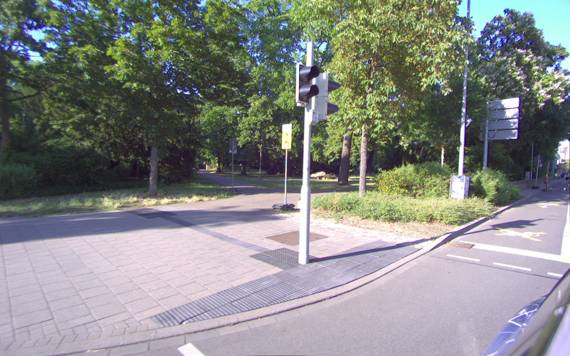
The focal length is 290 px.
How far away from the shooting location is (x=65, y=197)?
1170 cm

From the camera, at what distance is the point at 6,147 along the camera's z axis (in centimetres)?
1296

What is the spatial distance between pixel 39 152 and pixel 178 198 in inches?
288

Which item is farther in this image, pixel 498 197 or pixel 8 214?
pixel 498 197

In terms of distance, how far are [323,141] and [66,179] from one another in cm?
2638

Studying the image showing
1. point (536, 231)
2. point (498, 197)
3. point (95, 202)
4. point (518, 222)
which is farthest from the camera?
point (498, 197)

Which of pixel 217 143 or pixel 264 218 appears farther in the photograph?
pixel 217 143

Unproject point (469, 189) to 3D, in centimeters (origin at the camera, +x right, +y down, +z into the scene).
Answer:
(817, 61, 1278)

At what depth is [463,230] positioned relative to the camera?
743 centimetres

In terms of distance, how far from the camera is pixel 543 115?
1022 inches

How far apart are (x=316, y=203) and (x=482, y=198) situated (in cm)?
686

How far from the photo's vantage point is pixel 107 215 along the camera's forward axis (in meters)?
8.54

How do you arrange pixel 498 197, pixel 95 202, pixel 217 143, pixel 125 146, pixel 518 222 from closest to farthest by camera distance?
pixel 518 222
pixel 95 202
pixel 498 197
pixel 125 146
pixel 217 143

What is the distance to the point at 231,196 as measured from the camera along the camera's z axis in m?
14.5

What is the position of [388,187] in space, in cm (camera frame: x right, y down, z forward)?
(455, 54, 1246)

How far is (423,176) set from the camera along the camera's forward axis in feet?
44.6

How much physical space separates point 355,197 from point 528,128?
85.9 ft

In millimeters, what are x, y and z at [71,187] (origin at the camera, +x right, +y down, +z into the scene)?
(-9696, 582, 13655)

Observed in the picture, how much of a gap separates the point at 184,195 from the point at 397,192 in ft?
30.7

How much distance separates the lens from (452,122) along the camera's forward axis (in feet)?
52.1

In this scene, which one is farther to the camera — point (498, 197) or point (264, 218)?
point (498, 197)

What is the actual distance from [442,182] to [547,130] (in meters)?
23.0

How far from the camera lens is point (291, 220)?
8439mm
